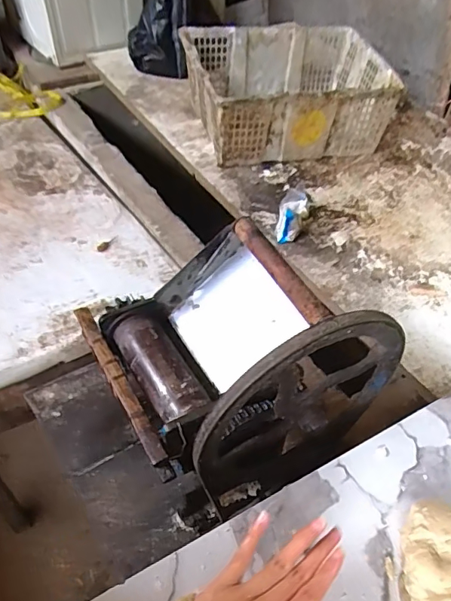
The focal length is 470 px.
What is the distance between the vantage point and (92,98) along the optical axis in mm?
1584

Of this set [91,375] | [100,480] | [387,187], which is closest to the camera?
[100,480]

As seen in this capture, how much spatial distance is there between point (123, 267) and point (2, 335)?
0.27 m

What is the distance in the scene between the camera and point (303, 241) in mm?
1049

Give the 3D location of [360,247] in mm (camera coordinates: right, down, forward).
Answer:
(297, -107, 1057)

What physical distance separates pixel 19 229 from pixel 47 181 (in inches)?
7.33

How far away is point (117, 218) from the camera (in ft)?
3.72

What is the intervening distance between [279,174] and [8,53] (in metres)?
1.05

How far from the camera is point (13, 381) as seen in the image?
0.83 metres

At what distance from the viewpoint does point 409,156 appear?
4.335 feet

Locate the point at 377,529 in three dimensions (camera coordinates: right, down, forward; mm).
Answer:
(142, 213, 397)

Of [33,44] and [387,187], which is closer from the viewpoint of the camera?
[387,187]

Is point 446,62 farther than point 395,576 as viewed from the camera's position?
Yes

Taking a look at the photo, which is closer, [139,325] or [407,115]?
[139,325]

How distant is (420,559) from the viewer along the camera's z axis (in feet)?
1.10

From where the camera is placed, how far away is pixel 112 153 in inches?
50.60

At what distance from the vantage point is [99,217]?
1.13m

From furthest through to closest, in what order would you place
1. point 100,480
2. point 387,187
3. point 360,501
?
point 387,187
point 100,480
point 360,501

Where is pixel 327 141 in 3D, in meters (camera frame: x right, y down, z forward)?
(0.259, -0.378, 1.270)

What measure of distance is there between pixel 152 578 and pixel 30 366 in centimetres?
55.9

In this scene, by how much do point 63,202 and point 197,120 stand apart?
447 mm

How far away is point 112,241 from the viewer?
1.06 metres

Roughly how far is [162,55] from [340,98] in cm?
57.2
